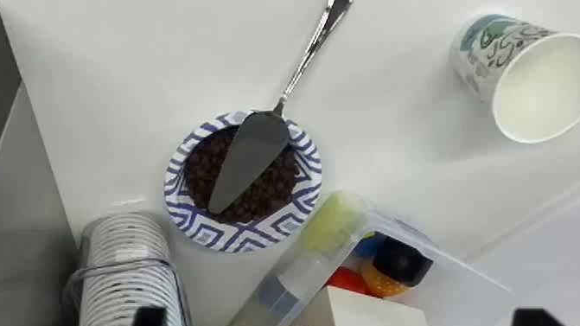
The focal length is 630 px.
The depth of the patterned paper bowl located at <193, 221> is sixty-five centimetres.
